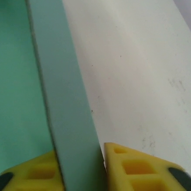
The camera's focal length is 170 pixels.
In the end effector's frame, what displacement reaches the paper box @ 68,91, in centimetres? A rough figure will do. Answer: 1 cm to the left, 4 cm up, 0 cm back
